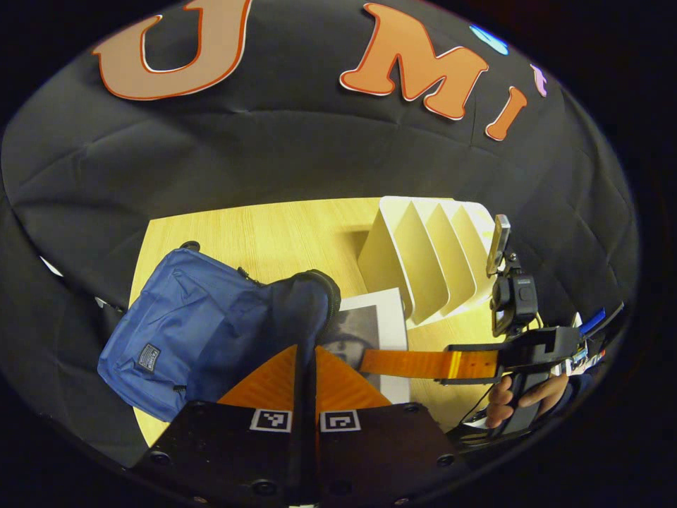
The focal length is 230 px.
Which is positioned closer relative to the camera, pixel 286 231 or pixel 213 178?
pixel 213 178

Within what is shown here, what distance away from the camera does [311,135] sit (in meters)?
0.428

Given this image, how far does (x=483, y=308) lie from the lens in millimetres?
548

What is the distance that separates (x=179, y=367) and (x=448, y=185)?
3.036 feet

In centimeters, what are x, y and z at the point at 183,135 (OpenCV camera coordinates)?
(-29.6, -27.9, 31.2)

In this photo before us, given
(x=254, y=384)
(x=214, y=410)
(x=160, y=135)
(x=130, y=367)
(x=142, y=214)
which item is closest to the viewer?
(x=214, y=410)

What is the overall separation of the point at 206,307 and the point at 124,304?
2.115 ft

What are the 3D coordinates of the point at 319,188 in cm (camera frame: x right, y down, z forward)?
(-4.9, -20.8, 60.3)

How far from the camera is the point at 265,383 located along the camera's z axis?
88mm

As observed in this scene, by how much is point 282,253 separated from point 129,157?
45.6cm

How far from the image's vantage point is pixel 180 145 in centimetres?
33.1

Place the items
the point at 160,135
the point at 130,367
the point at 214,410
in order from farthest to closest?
the point at 160,135, the point at 130,367, the point at 214,410

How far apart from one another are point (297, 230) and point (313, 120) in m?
0.317

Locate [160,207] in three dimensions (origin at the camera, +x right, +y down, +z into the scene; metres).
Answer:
(-0.464, -0.149, 0.450)

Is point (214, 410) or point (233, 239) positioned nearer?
point (214, 410)

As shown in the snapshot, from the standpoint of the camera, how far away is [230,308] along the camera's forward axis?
30.6 centimetres

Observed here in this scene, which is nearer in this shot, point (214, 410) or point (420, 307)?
point (214, 410)

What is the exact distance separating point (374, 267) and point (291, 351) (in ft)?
1.210

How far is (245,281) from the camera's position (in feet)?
1.131

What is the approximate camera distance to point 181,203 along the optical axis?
476 millimetres

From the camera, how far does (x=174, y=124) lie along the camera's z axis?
0.923 feet

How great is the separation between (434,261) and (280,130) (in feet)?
1.401

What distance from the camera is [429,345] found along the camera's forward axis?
451 mm
